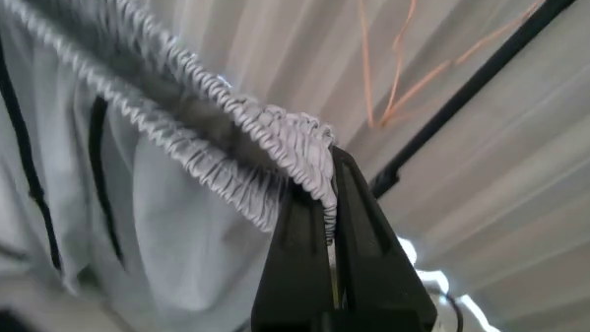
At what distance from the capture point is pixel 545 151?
3.231ft

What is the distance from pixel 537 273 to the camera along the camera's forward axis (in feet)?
3.814

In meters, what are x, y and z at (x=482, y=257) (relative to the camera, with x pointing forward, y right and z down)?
(1.256, 0.748, 0.367)

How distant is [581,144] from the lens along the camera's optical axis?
3.021ft

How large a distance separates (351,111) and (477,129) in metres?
0.467

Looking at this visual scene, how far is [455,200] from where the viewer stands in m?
1.224

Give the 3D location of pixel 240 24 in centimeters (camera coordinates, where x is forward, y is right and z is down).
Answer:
(141.0, -24.3, -63.5)

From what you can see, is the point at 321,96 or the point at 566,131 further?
the point at 321,96

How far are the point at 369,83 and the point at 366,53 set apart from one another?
4.32 inches

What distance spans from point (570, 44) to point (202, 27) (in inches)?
54.05

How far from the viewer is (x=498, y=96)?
985mm

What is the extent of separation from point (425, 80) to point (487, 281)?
85.8 centimetres

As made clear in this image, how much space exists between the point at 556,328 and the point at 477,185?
683 mm

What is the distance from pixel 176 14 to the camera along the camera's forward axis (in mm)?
1588

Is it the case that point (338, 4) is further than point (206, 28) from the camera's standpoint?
No

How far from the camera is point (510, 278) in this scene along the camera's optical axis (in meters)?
1.223

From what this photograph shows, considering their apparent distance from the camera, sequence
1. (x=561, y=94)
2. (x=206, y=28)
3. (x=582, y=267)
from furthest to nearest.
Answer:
(x=206, y=28), (x=582, y=267), (x=561, y=94)

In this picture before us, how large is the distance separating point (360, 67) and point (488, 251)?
34.37 inches

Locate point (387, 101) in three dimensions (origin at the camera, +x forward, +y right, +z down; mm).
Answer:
(1174, 343, -238)

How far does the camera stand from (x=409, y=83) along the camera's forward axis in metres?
1.105

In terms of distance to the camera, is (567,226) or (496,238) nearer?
(567,226)

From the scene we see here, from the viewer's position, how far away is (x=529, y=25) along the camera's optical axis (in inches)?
14.47

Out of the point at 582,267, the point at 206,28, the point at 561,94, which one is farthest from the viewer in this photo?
the point at 206,28
